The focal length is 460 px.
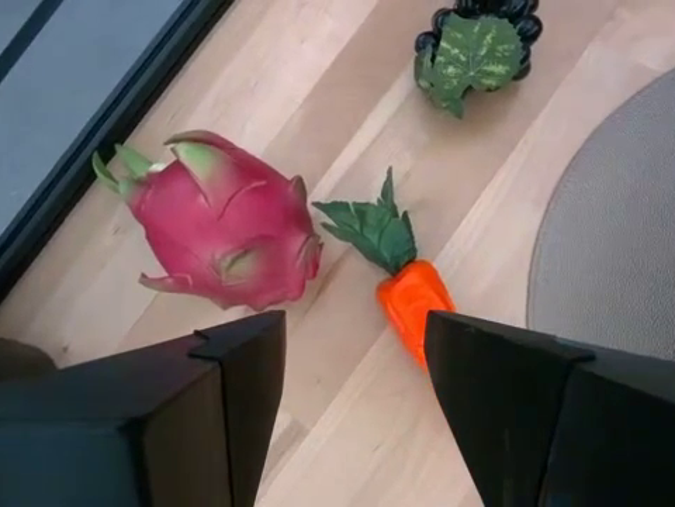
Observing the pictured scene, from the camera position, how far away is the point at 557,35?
0.335 m

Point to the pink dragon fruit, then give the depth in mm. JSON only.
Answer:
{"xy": [225, 221], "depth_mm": 236}

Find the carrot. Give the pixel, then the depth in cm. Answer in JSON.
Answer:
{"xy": [404, 271], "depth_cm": 28.1}

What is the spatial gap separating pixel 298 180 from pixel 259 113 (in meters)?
0.106

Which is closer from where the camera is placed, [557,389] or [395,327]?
[557,389]

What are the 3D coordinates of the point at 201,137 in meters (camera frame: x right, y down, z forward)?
(-0.073, -0.063, 0.242)

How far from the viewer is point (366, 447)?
283 millimetres

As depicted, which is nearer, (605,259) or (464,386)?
(464,386)

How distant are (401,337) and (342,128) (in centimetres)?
15.8

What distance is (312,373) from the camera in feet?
0.976

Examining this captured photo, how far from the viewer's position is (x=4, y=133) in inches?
34.33

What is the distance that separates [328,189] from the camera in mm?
327

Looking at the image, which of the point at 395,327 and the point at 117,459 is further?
the point at 395,327

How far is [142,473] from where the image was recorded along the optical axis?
0.036 metres

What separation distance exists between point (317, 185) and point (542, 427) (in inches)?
10.88

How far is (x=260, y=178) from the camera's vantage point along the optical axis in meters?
0.247

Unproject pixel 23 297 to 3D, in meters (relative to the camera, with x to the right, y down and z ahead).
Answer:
(-0.240, 0.034, 0.333)

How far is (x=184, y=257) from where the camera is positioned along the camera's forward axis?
9.45 inches

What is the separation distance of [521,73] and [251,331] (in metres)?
0.277
